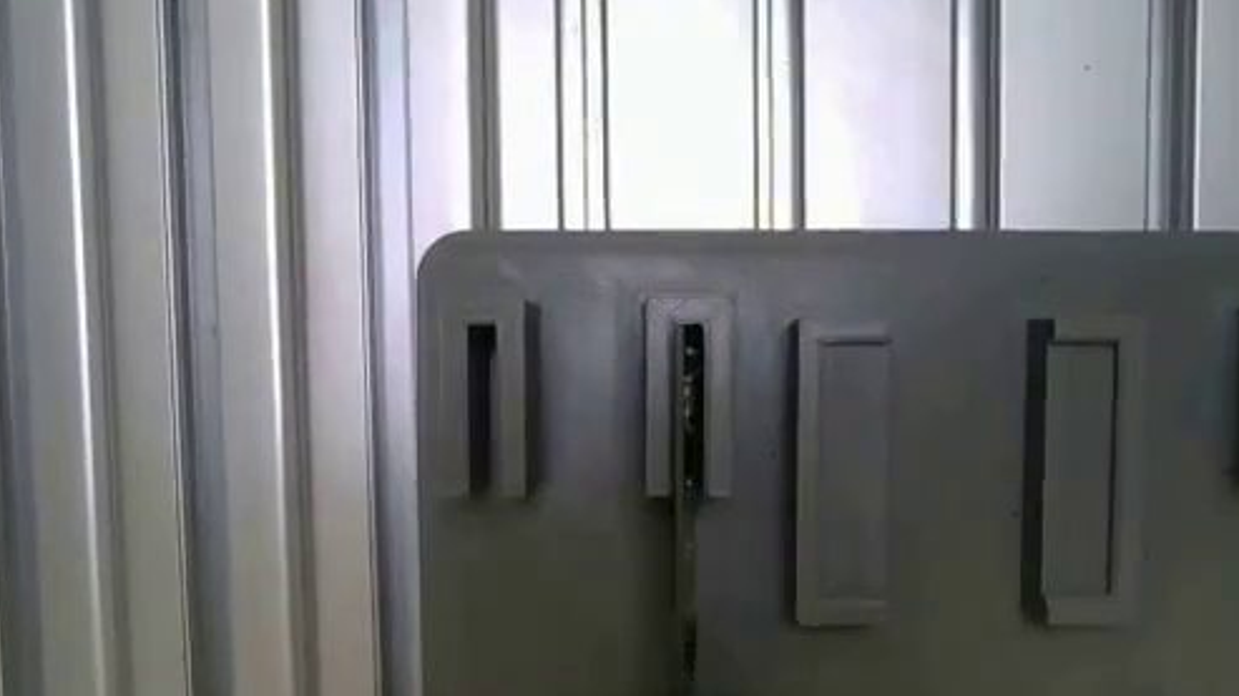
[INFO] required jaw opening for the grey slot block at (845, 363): 1.8 centimetres
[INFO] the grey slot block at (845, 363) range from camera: 18.6 centimetres
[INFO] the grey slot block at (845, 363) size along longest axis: 5.6 centimetres
